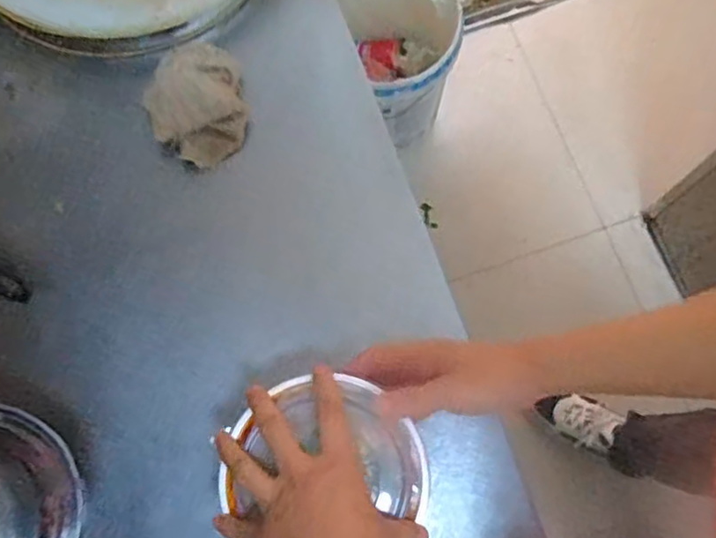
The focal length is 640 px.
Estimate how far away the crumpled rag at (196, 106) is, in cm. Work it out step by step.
Edge pixels: (200, 41), (200, 170)
True span ≈ 13.0 cm
Apparent span = 170 − 41 = 129 px
Distance from the camera = focal length × true span / apparent span = 640 × 13.0 / 129 = 64.5 cm
